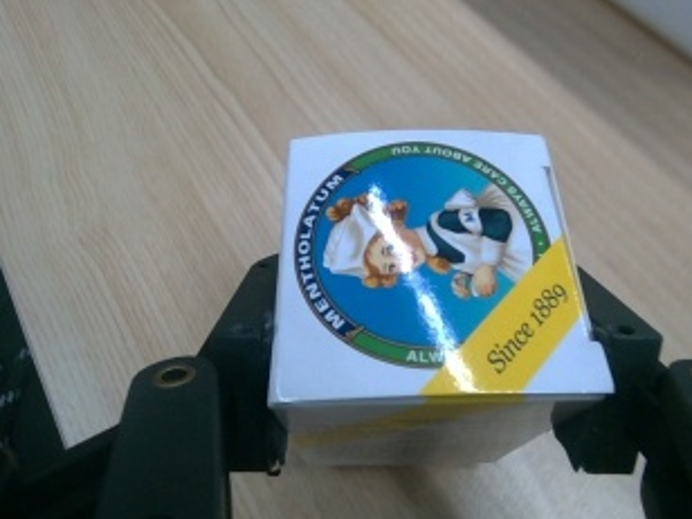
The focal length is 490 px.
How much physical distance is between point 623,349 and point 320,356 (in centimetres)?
4.2

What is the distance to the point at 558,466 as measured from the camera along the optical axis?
0.404 feet

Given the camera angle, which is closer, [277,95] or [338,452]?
[338,452]

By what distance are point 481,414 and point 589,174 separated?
0.130 metres

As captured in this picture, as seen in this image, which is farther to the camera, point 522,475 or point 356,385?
point 522,475

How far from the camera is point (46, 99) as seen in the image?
0.604 feet

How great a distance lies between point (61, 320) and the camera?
0.473 ft

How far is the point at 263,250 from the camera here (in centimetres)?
15.3

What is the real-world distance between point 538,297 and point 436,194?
0.069 feet

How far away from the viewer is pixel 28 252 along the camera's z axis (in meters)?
0.155

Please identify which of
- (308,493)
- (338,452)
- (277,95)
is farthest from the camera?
(277,95)

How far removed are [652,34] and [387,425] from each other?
0.698 ft

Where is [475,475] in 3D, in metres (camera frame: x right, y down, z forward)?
(0.033, 0.055, 0.123)

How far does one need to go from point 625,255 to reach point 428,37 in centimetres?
11.5

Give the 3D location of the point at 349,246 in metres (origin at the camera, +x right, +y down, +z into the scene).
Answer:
(0.001, -0.002, 0.071)

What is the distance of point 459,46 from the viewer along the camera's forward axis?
0.196 m

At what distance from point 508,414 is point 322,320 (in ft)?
0.095

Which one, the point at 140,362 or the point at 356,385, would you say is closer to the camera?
the point at 356,385

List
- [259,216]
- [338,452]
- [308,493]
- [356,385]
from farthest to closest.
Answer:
1. [259,216]
2. [308,493]
3. [338,452]
4. [356,385]

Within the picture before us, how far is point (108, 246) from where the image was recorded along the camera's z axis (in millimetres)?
155

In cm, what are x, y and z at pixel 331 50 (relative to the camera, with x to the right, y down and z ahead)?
(-0.6, -8.3, 19.5)

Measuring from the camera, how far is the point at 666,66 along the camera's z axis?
0.623 ft

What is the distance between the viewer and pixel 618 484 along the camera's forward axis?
0.121m
